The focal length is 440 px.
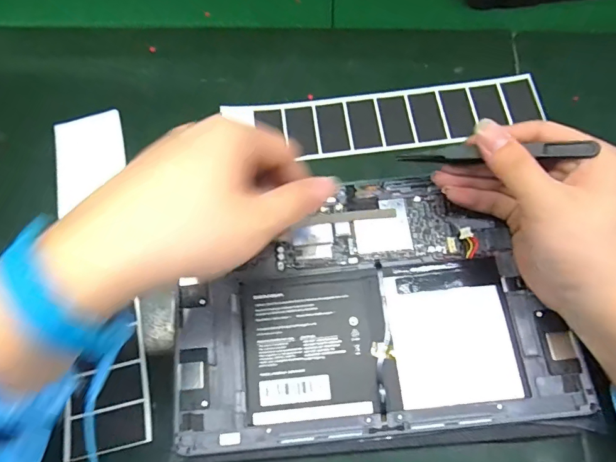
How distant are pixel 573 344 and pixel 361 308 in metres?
0.134

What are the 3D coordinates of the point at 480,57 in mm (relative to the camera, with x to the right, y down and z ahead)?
(153, -154, 390)

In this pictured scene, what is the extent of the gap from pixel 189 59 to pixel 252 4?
0.093m

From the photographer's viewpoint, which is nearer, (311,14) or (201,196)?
(201,196)

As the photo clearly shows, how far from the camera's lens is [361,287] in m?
0.297

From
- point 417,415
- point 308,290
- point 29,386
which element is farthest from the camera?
point 308,290

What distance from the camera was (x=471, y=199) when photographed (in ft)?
0.962

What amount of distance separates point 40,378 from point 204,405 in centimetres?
11.9

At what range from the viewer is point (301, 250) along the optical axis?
1.014 ft

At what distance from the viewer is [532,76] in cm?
37.9

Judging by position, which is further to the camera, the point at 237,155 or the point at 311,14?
the point at 311,14

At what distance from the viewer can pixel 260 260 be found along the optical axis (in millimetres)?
306

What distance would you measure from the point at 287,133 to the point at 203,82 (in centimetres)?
9.9

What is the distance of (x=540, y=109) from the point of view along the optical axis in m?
0.367

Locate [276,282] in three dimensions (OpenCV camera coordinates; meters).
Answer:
(-0.022, 0.035, 0.298)

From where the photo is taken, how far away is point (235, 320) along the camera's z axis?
291 mm

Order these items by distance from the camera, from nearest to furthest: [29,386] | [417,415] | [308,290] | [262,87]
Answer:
[29,386] → [417,415] → [308,290] → [262,87]

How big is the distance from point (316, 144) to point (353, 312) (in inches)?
5.87

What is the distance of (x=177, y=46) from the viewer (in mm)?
416

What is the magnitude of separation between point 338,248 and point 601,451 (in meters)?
0.211

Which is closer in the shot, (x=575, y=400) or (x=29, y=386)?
(x=29, y=386)

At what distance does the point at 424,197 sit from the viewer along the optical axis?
0.319 metres

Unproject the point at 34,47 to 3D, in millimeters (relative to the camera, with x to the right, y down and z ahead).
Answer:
(-266, -178, 421)
